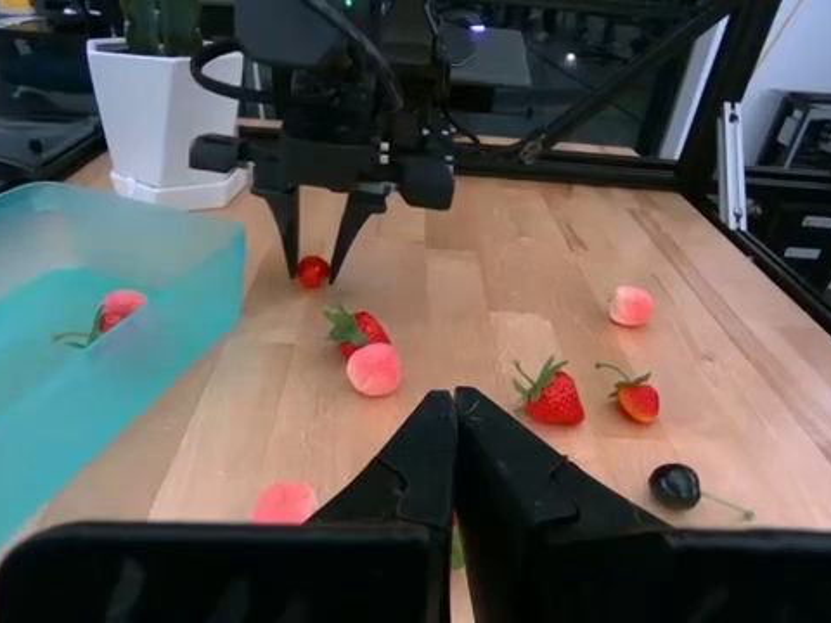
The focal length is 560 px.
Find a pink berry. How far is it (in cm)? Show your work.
Location: (374, 360)
Opposite edges: (347, 369), (400, 369)
Span in pixels = 400 − 347 = 53 px
Physical span ≈ 3.3 cm
Depth = focal length × physical span ÷ span in pixels = 560 × 3.3 ÷ 53 = 34.9 cm
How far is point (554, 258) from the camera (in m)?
0.53
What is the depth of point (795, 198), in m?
0.71
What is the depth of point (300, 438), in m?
0.32
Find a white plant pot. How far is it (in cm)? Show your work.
Location: (160, 111)
Opposite edges: (103, 131), (235, 111)
Span in pixels = √((235 − 103)² + (131 − 111)²) = 134 px
Physical span ≈ 12.1 cm
Depth = focal length × physical span ÷ span in pixels = 560 × 12.1 ÷ 134 = 50.6 cm
